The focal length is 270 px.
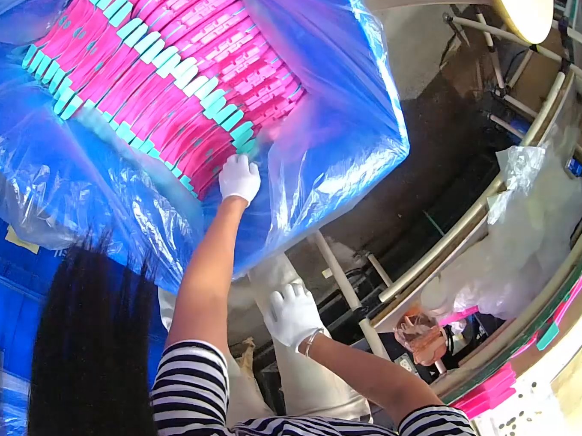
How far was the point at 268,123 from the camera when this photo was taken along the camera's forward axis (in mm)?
596

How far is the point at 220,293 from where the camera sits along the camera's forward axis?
351 mm

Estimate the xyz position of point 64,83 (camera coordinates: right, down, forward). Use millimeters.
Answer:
(-452, -288, 341)

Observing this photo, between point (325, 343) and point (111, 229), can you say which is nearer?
point (111, 229)

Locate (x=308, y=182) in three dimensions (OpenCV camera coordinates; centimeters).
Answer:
(3.0, -6.0, 44.0)

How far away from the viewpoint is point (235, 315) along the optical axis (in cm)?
141.8

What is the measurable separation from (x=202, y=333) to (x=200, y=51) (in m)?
0.540

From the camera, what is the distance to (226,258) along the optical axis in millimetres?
403

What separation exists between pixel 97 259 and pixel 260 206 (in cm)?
32.9

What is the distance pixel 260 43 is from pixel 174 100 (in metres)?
0.232

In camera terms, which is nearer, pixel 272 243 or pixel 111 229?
pixel 111 229

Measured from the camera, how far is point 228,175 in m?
0.552

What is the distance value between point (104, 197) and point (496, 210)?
2.443 feet

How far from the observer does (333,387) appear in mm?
443

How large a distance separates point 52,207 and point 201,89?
0.378m

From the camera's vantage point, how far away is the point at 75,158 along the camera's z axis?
31.7 cm

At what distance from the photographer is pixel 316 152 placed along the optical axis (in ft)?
1.436

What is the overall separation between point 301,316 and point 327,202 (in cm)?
21.2

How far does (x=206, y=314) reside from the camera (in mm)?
306

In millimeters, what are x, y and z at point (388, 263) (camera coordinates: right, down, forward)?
(547, 248, 1396)
